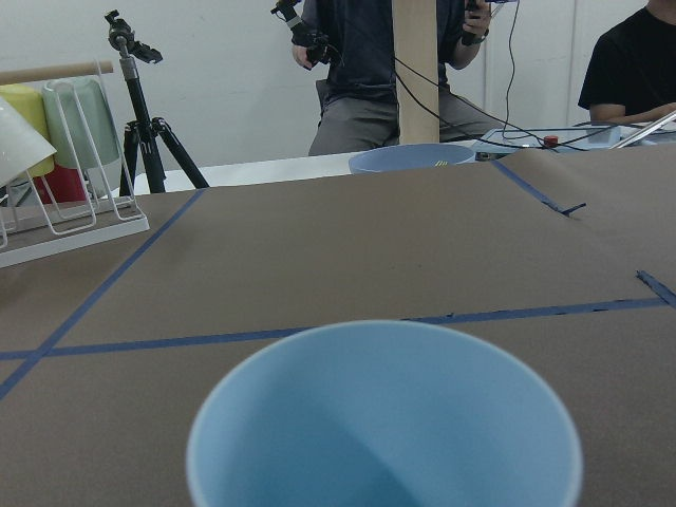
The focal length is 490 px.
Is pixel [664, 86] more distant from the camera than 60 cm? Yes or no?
Yes
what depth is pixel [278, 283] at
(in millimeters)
About 382 mm
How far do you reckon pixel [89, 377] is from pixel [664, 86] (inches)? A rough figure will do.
About 68 in
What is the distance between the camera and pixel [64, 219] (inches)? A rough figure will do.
About 23 in
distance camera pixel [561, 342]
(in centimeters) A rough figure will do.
About 27 cm
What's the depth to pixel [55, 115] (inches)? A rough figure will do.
About 20 in
